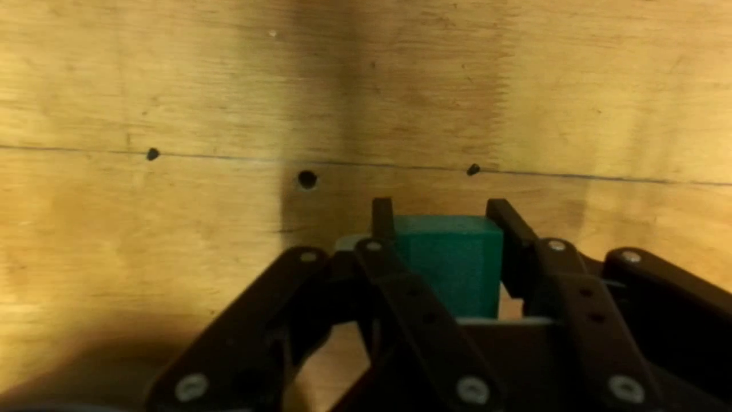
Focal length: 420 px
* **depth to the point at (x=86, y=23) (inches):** 6.9
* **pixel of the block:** (x=454, y=265)
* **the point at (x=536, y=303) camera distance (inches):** 4.6
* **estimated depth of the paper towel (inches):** can't see any paper towel
